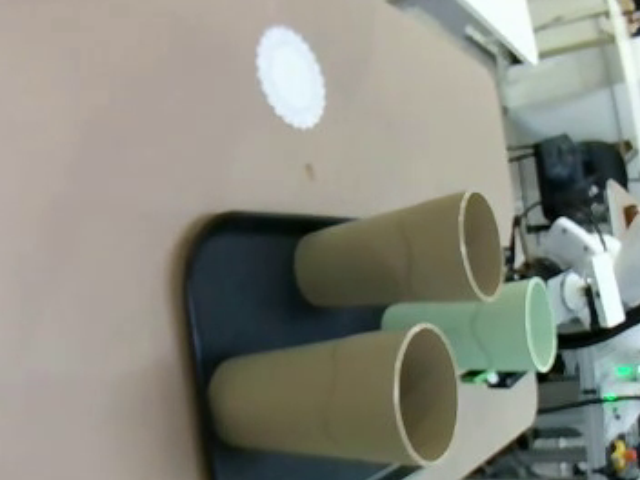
Ranking the table at 8,237 and the point at 450,93 by distance from the camera, which comes out farther?
the point at 450,93
Report the depth value at the green cup at 490,339. No need to be exact.
~59 cm
Estimate the camera's range to the black tray at 226,264. No need to be exact.
~49 cm
